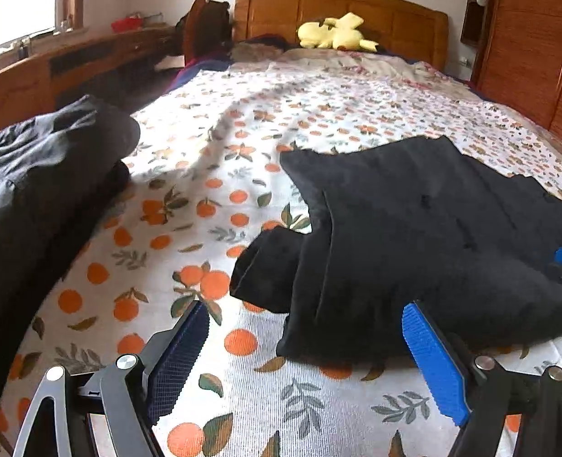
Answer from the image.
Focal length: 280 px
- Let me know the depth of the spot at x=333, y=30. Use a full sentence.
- The spot at x=333, y=30 has a depth from the camera of 53.6 in.
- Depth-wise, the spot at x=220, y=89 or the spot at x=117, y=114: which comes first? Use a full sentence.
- Comparing how far the spot at x=220, y=89 and the spot at x=117, y=114 are from the camera, the nearer is the spot at x=117, y=114.
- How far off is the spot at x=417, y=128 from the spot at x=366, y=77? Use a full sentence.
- The vector from the spot at x=366, y=77 to the spot at x=417, y=128 has a length of 26.3 in.
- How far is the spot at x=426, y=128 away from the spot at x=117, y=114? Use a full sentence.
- The actual distance between the spot at x=426, y=128 and the spot at x=117, y=114 is close to 24.6 in.
